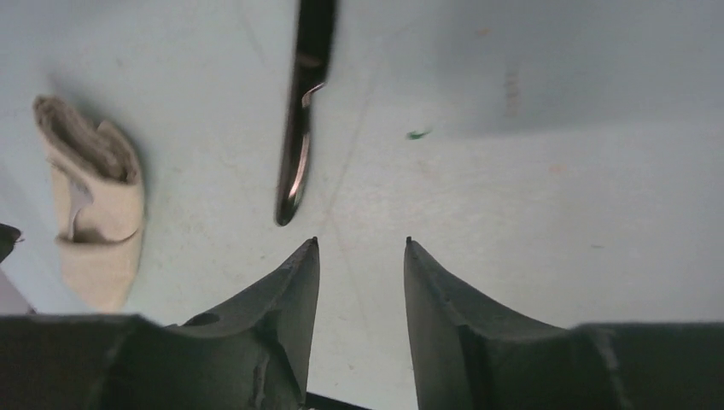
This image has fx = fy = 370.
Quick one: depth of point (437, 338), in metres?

Looks like 0.079 m.

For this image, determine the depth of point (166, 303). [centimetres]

About 39.5 cm.

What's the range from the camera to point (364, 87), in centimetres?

The camera is 17.7 cm from point (364, 87).

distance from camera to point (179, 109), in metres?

It's 0.237 m away.

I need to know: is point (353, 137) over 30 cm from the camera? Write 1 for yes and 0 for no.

0

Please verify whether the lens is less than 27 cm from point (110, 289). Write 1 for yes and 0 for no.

0

